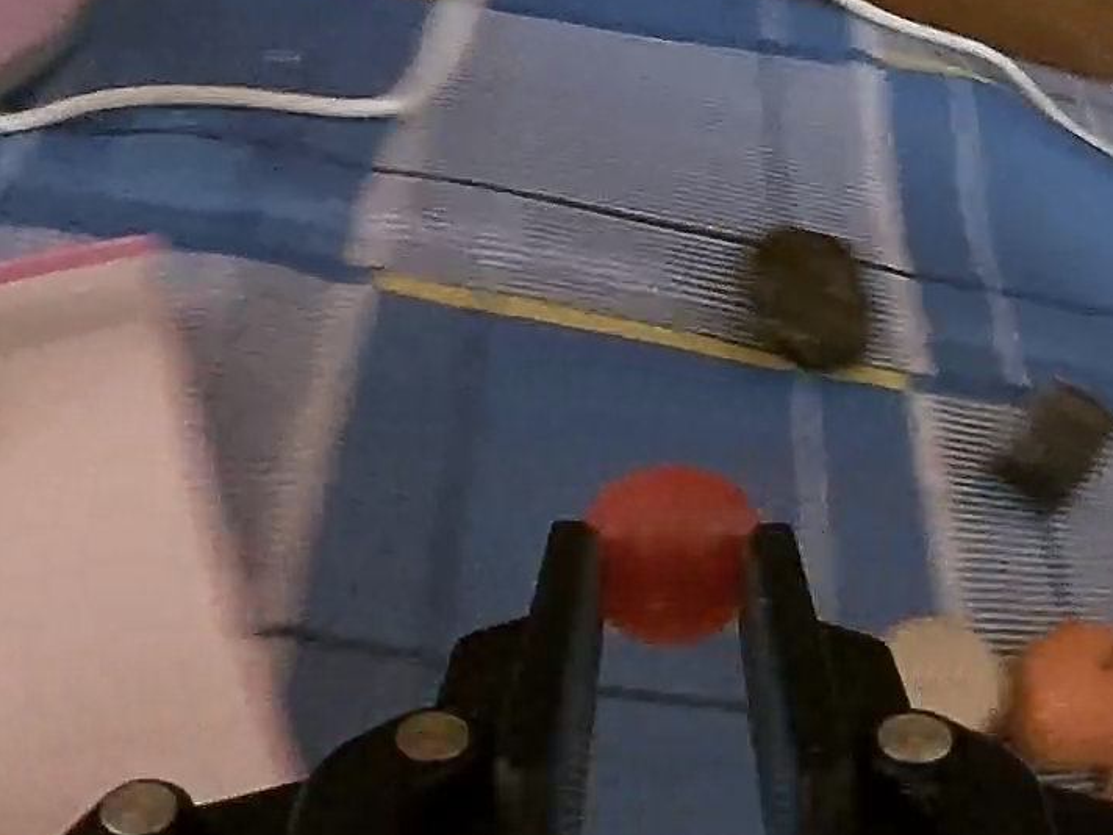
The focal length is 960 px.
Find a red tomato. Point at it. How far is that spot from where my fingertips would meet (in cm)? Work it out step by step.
Where the fingertips would meet: pixel (662, 547), depth ≈ 13.1 cm
Red tomato: pixel (668, 523), depth ≈ 12.2 cm
Forward = object depth − fingertip depth = 12.2 − 13.1 = -0.9 cm
Right of the fingertips ≈ 0.1 cm
Down from the fingertips ≈ -0.6 cm
Straight-line distance = √(forward² + right² + down²) = √((-0.9)² + 0.1² + (-0.6)²) = 1.1 cm
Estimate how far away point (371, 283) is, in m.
0.269
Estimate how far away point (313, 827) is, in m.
0.062
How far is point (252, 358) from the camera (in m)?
0.241
